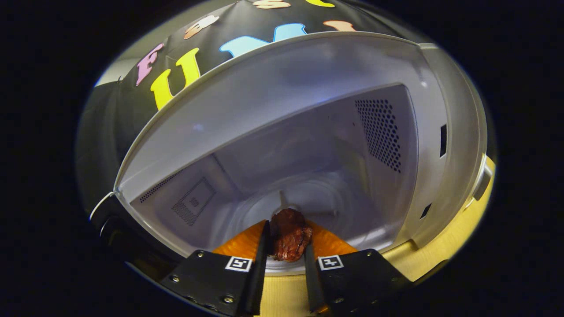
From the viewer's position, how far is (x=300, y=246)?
0.303 ft

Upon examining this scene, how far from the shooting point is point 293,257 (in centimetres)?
8.7

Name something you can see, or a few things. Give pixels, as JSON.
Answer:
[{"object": "turntable", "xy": [317, 193]}, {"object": "food", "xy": [289, 234]}, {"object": "microwave", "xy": [282, 132]}, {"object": "table", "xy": [440, 246]}]
